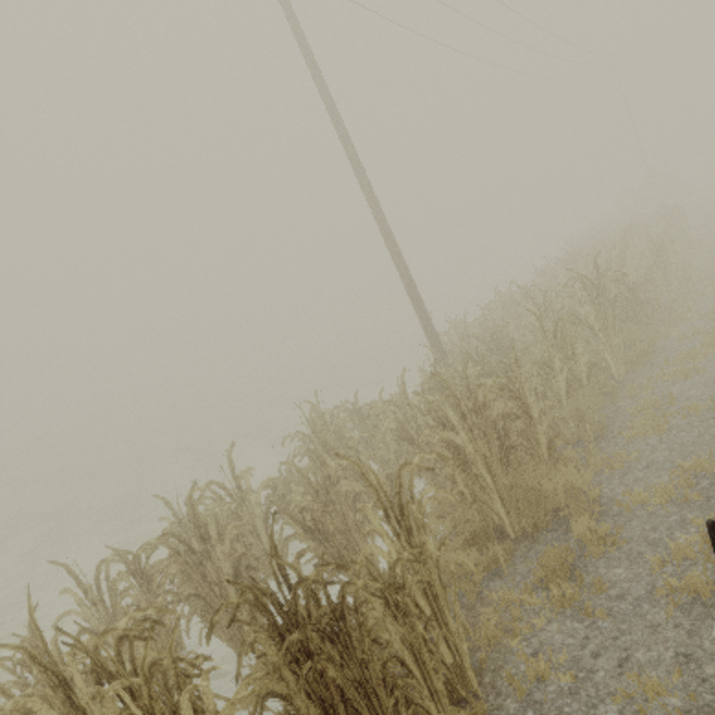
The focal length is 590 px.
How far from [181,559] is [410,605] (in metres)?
3.54

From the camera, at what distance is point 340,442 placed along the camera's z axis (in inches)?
406

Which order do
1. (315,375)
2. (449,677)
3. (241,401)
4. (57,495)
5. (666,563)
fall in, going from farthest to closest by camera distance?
(241,401), (315,375), (57,495), (666,563), (449,677)

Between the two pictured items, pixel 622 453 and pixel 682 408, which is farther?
pixel 682 408

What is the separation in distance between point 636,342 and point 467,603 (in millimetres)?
6836

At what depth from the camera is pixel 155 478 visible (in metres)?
22.4

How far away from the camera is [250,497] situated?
7889mm

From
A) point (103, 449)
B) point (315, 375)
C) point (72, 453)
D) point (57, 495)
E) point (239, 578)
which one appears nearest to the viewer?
point (239, 578)

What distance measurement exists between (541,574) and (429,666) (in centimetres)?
148

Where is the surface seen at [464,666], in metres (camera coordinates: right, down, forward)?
(0.75, 2.18, 3.92)

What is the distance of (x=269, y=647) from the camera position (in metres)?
3.04

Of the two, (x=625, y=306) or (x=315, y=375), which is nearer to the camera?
(x=625, y=306)

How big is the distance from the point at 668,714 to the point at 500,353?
28.0 ft

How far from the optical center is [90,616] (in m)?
6.73

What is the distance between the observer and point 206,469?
64.7 ft

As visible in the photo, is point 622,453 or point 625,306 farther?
point 625,306

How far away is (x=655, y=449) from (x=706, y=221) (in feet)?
80.6

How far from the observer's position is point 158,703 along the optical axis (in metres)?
2.49

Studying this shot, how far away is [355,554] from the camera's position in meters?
6.52

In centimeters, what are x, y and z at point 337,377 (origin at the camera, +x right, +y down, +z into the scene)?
(-90, 112, 2966)
